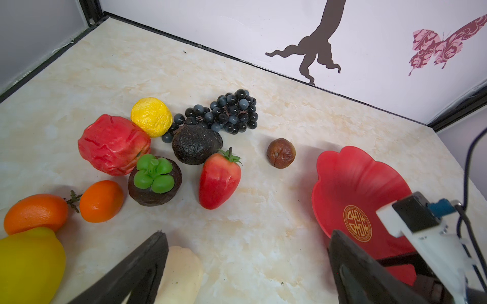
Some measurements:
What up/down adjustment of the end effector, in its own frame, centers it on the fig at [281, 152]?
down: 5.6 cm
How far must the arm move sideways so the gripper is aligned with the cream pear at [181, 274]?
left: 6.1 cm
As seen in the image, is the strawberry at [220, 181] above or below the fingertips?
above
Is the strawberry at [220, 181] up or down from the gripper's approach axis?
down
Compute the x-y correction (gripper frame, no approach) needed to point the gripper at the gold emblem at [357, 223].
right: 20.3 cm, down: 17.1 cm
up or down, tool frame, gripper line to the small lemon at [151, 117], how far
up: 1.2 cm
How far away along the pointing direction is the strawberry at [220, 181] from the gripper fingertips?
12.7 cm
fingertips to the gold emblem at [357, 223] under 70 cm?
yes
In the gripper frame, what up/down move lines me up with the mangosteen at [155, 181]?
down: 3.5 cm
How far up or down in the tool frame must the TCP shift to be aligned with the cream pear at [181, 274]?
down: 8.8 cm
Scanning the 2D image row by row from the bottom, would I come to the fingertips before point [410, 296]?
no
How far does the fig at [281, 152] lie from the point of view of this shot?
29.8 cm
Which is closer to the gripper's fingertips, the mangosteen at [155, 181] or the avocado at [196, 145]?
the mangosteen
